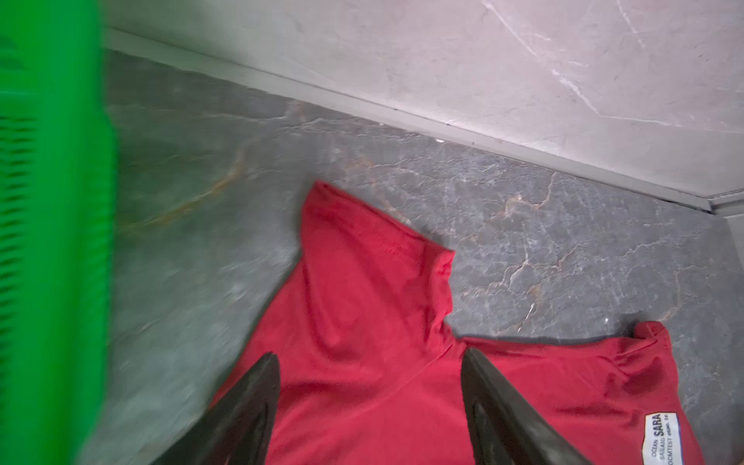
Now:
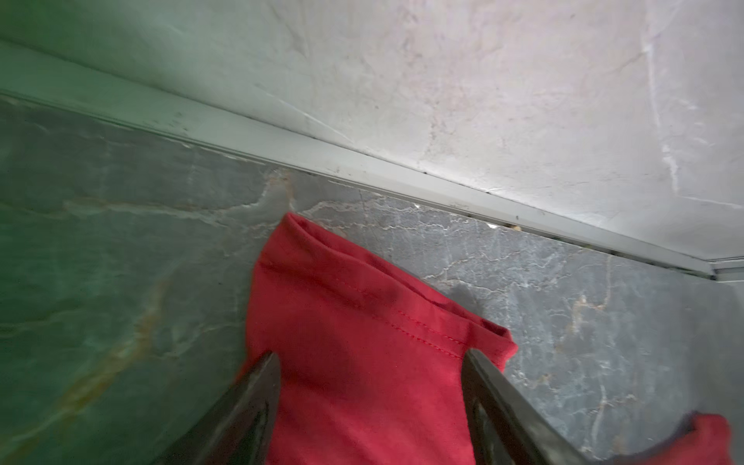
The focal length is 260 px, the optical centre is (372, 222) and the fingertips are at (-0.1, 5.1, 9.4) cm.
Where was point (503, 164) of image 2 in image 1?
[446, 97]
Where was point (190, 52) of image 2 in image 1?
[248, 39]
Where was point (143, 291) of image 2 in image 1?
[235, 151]
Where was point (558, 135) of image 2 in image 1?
[471, 69]
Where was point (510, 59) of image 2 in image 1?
[414, 21]
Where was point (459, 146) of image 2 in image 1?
[410, 85]
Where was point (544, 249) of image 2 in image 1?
[485, 160]
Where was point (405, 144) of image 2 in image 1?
[375, 86]
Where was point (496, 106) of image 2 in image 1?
[420, 52]
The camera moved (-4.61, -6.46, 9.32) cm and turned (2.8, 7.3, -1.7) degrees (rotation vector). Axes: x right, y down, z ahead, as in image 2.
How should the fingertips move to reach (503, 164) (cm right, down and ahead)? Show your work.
Same point in image 1: (446, 97)
Lens distortion: small
Without the rotation = (446, 97) rotated by (-2.8, -7.3, 1.7) degrees = (413, 117)
Parallax in x = 413 - 503 = -90 px
Pixels from centre = 413 - 372 = 41 px
Depth = (focal length · move right - pixels from centre · move ahead) / parallax = (260 · (-4.61) - 41 · 9.32) / (-90) = (-1198.6 - 382.12) / (-90) = -1580.72 / (-90) = 17.6 cm
Right of the camera ≈ 8.9 cm
Down from the camera ≈ -3.6 cm
From the fingertips = (right, down, depth) - fingertips = (8.9, -3.6, 17.6) - (-0.1, 5.1, 9.4) = (9.0, -8.7, 8.2) cm
Is that point where the fingertips would close? no
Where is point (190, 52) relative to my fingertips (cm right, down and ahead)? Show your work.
Same point in image 1: (248, 39)
Lens distortion: small
Without the rotation = (248, 39) rotated by (-2.8, -7.3, 1.7) degrees = (215, 41)
Parallax in x = 215 - 190 = 25 px
Pixels from centre = 215 - 372 = -157 px
Depth = (focal length · move right - pixels from centre · move ahead) / parallax = (260 · (-4.61) - (-157) · 9.32) / 25 = (-1198.6 - (-1463.24)) / 25 = 264.64 / 25 = 10.6 cm
Right of the camera ≈ -7.4 cm
Down from the camera ≈ -6.4 cm
From the fingertips = (right, down, depth) - fingertips = (-7.4, -6.4, 10.6) - (-0.1, 5.1, 9.4) = (-7.3, -11.5, 1.2) cm
Is that point where the fingertips would close? no
